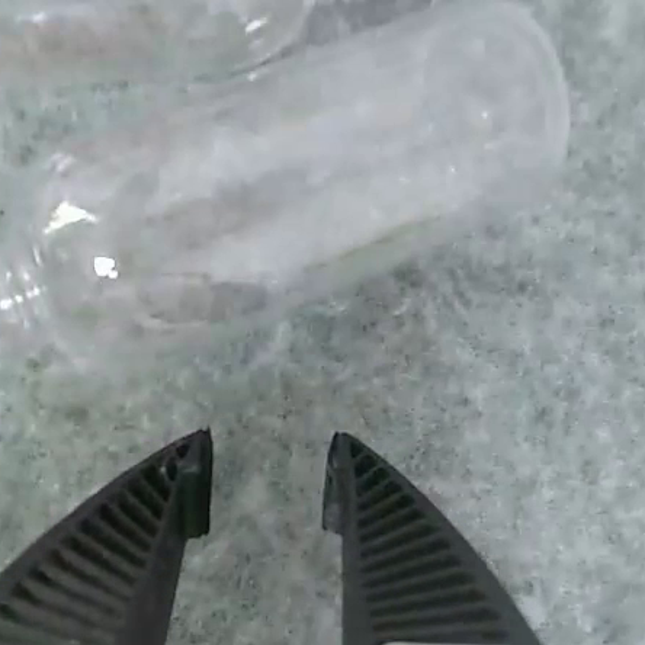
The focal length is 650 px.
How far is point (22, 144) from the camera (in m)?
0.132
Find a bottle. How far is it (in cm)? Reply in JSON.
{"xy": [177, 228], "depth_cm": 13.6}
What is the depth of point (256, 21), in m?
0.142
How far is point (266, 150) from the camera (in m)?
0.140
